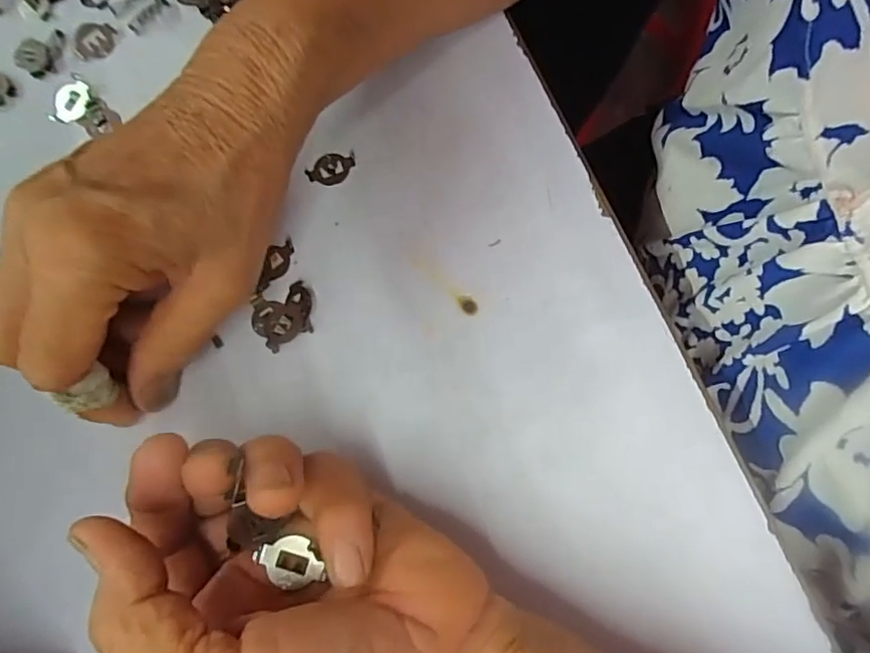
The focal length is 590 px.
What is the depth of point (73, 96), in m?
0.279
